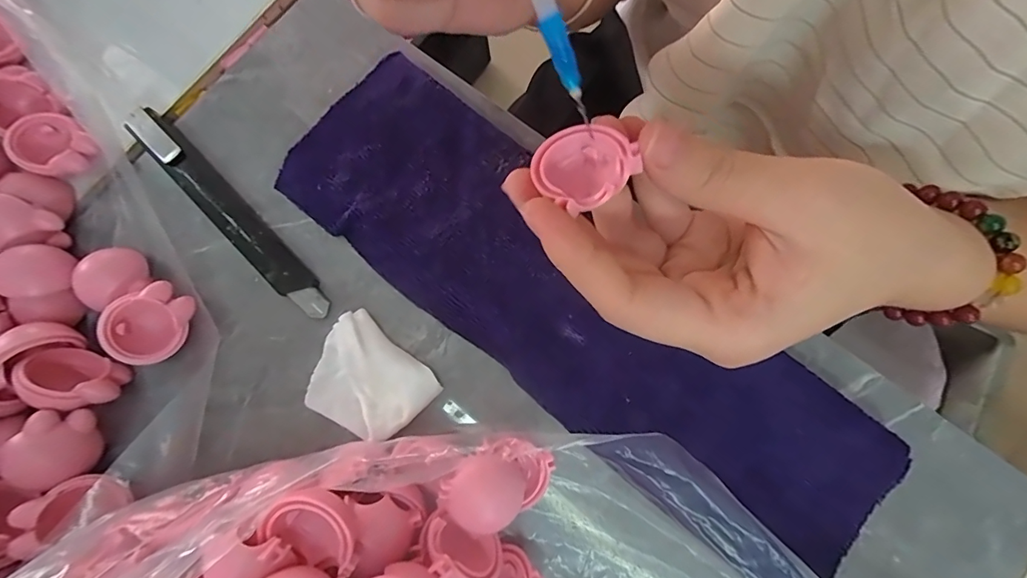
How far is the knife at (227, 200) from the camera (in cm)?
20.8
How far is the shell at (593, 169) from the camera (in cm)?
14.1
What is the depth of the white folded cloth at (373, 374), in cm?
18.9
